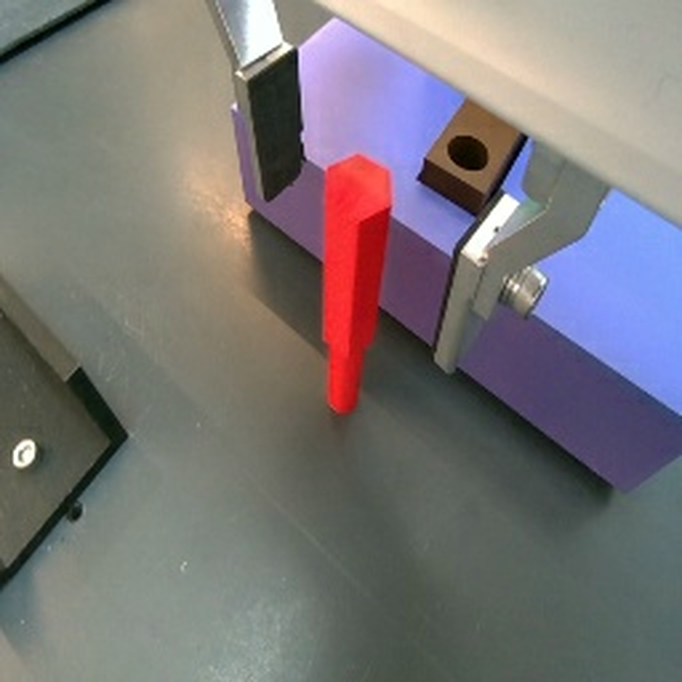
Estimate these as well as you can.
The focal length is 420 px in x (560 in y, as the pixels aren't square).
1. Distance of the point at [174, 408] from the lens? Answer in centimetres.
20.0 centimetres or so.
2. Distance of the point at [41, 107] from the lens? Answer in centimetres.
29.4 centimetres or so.
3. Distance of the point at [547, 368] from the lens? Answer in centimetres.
17.3 centimetres or so.
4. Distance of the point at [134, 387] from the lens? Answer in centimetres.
20.4 centimetres or so.
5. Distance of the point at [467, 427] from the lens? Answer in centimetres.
20.0 centimetres or so.
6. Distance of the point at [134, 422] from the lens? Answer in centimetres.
19.6 centimetres or so.
